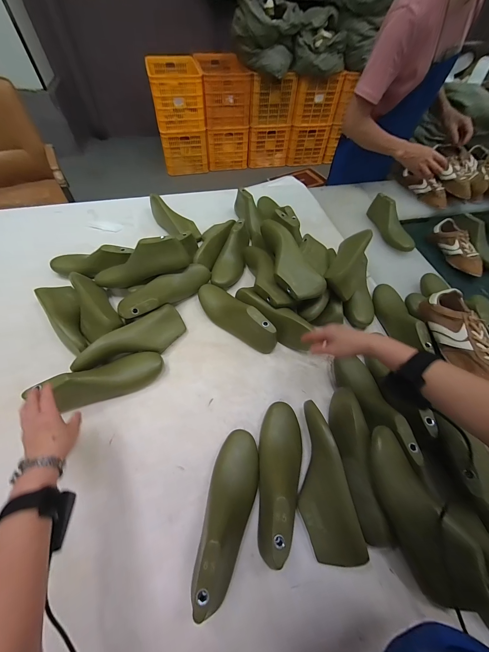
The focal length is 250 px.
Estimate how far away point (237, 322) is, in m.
0.595
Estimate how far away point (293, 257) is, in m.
0.592
